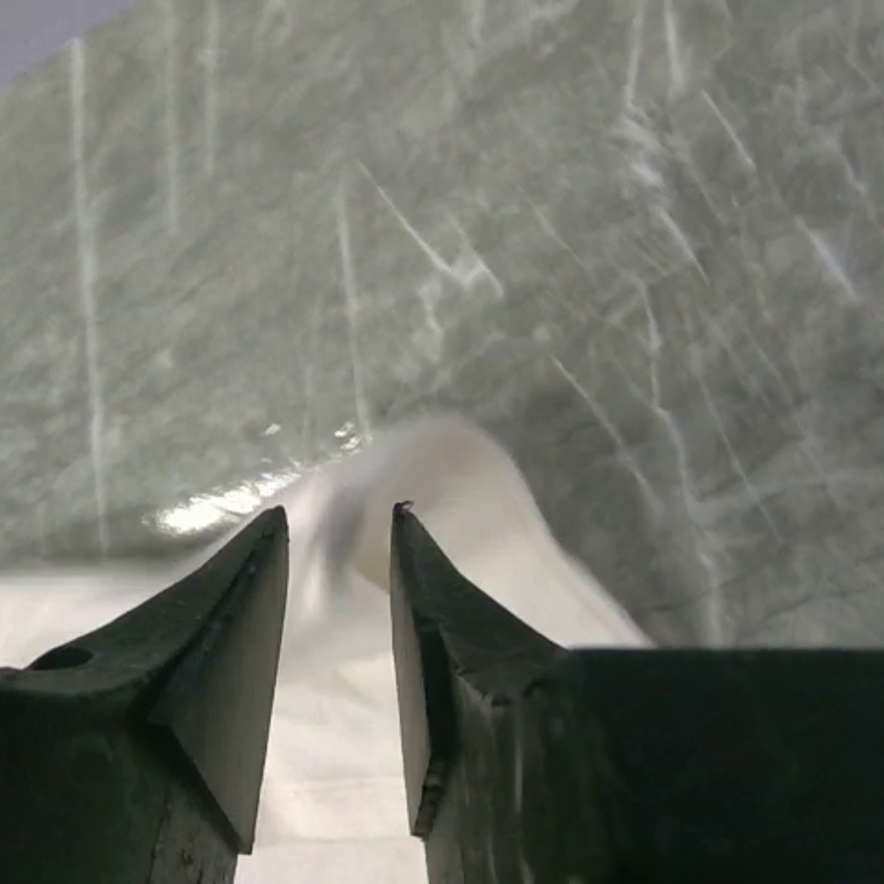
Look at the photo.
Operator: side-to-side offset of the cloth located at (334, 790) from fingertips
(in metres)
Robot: left by 0.005 meters
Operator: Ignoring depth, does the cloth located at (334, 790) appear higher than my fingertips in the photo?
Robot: no
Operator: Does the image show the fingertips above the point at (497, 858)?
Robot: yes
